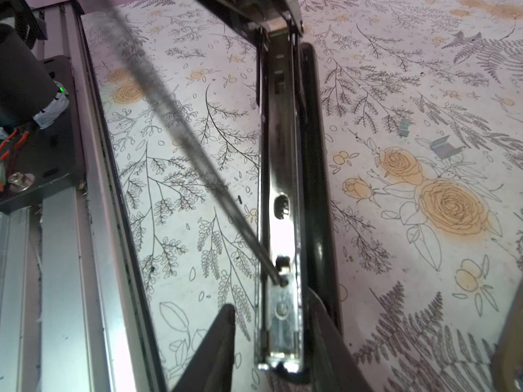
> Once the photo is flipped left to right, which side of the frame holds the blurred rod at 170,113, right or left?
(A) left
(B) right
(B) right
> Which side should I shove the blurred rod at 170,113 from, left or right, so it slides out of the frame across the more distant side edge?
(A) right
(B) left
(B) left
